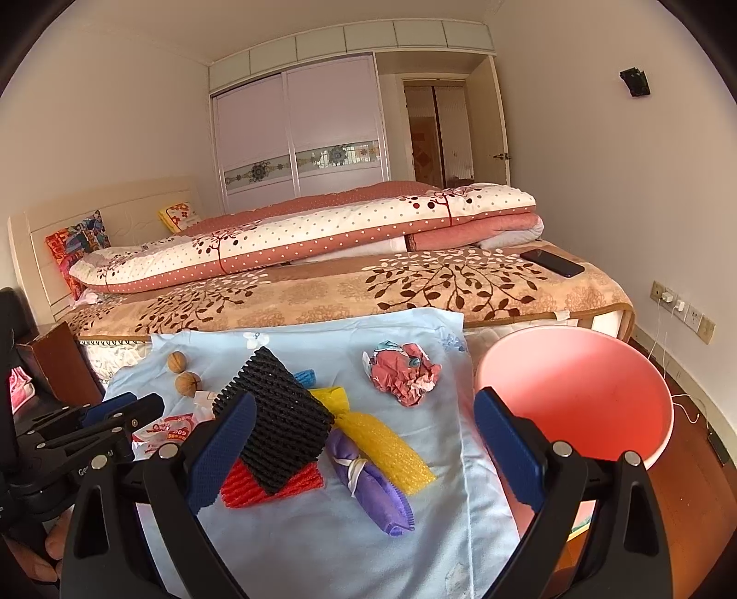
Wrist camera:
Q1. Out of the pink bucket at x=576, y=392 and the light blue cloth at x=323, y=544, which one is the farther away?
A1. The pink bucket.

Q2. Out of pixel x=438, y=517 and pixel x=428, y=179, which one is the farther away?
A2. Pixel x=428, y=179.

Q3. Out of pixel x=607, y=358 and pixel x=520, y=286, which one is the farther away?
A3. Pixel x=520, y=286.

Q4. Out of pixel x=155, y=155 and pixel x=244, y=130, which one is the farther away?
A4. Pixel x=244, y=130.

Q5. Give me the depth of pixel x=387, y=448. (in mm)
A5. Around 181 mm.

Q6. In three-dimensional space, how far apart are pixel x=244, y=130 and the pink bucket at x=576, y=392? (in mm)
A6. Around 3160 mm.

